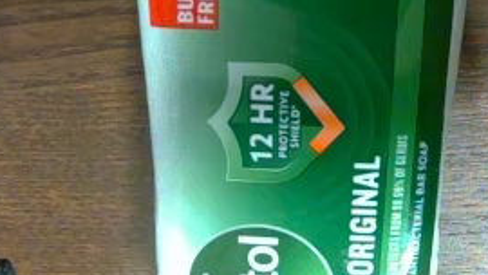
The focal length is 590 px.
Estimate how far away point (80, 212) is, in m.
0.140
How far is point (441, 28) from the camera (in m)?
0.097
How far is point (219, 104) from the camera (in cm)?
10.1
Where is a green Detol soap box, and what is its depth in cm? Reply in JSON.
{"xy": [300, 35], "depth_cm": 9.7}
